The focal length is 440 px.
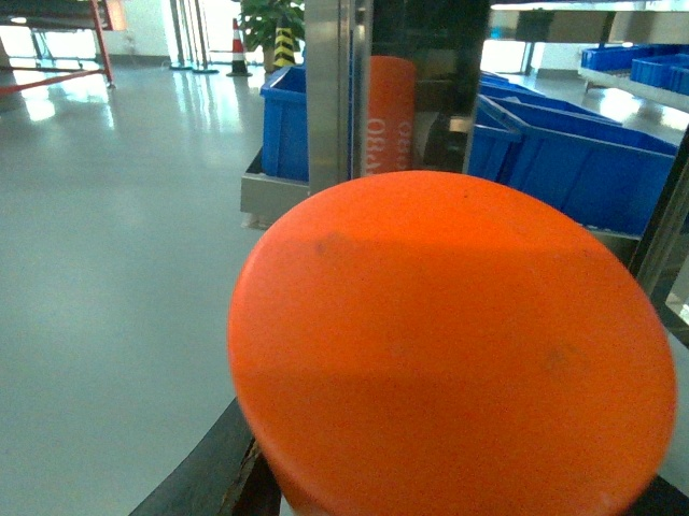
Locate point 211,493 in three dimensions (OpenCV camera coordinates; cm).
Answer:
(-2.1, 3.3, 6.3)

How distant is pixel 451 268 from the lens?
2.70 inches

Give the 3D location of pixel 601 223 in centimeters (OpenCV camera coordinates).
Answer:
(52.8, -9.5, 91.8)

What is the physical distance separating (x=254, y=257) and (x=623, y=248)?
0.983 metres

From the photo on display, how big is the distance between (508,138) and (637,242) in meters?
0.347

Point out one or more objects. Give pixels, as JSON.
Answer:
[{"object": "big orange round cap", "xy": [452, 355]}]

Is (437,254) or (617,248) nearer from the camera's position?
(437,254)

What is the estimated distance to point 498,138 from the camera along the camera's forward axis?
79.9cm

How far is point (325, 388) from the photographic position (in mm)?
61

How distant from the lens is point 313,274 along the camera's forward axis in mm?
70

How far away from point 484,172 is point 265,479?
0.843m

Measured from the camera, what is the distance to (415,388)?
0.061 meters

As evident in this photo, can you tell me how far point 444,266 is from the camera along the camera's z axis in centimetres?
6.9

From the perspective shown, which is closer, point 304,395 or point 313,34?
point 304,395

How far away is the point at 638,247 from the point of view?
844mm

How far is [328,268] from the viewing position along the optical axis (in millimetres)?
70

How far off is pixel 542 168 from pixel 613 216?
0.211 meters

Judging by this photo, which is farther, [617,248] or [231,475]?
[617,248]
